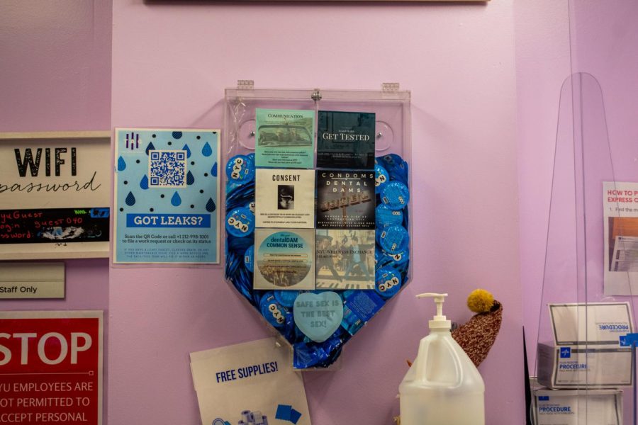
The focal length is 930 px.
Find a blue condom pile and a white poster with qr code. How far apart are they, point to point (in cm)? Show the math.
Blue condom pile: pixel (350, 298), depth ~ 187.9 cm
White poster with qr code: pixel (166, 196), depth ~ 192.5 cm
Offset in the image plane ~ 43.2 cm
Depth offset = 192.5 - 187.9 = 4.6 cm
Total distance = sqrt(offset in the image plane**2 + depth offset**2) = sqrt(43.2**2 + 4.6**2) = 43.4 cm
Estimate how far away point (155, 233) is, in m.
1.919
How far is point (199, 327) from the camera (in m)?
1.908
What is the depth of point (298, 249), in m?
1.881
